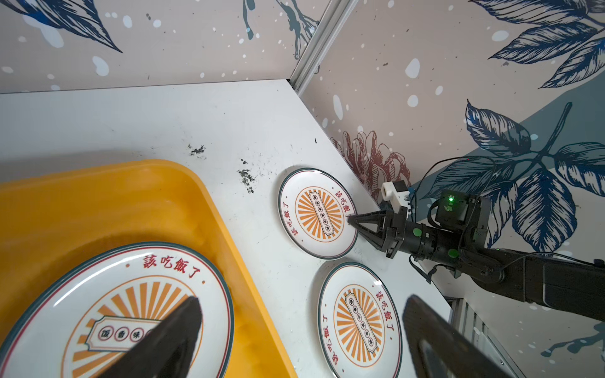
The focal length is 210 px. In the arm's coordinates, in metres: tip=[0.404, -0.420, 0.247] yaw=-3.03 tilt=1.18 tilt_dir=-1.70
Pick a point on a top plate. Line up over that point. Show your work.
Top plate: pixel (316, 206)
Going straight down, the gripper lands at: (208, 335)
Offset right in the picture ≈ 0.163 m
Offset up in the picture ≈ 0.216 m
Picture right, in the arm's axes = (cos(yaw), sin(yaw)) = (cos(-3.03), sin(-3.03)) = (-0.994, -0.111)
Picture up, in the arm's axes = (-sin(yaw), cos(yaw)) = (0.111, -0.994)
Move = offset right * picture right + offset up * picture up = 0.163 * (-0.994, -0.111) + 0.216 * (0.111, -0.994) = (-0.138, -0.233) m
New position = tip + move = (0.404, -0.420) + (-0.138, -0.233) = (0.266, -0.653) m
Length of the move = sqrt((-0.138)^2 + (-0.233)^2) = 0.271 m
Lined up before the move (within 0.02 m)? 0.271 >= 0.02, so no
